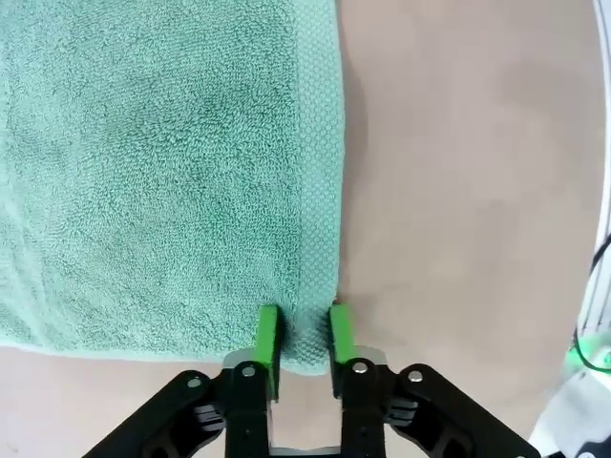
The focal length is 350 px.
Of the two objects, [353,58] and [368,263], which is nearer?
[353,58]

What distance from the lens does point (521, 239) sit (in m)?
0.146

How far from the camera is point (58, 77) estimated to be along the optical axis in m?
0.126

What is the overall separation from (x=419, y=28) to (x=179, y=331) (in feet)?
0.595

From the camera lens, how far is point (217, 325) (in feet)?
0.533

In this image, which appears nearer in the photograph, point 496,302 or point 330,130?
point 330,130

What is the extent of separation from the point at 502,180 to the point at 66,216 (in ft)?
0.693

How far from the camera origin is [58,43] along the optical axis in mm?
120

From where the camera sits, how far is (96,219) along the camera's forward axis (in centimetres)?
14.7

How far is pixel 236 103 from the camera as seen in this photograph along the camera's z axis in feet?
0.440

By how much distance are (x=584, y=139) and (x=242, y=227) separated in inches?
6.97

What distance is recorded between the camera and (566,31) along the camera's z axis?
0.114m

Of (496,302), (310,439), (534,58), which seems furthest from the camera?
(310,439)

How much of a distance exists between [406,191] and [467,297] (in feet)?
0.206

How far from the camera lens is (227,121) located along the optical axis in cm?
13.6

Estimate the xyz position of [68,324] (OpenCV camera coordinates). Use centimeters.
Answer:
(-14.0, 5.3, 16.8)

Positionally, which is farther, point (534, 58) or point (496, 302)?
point (496, 302)

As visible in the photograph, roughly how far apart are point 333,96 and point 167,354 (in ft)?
0.498

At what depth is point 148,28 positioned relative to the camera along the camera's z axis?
12.2cm

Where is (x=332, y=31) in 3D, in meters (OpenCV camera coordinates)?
(0.012, -0.083, 0.122)

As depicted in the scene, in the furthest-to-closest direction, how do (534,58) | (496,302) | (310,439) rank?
(310,439) > (496,302) > (534,58)

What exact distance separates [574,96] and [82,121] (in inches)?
9.43

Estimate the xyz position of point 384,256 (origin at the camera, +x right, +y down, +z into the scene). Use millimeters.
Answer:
(36, 9, 150)
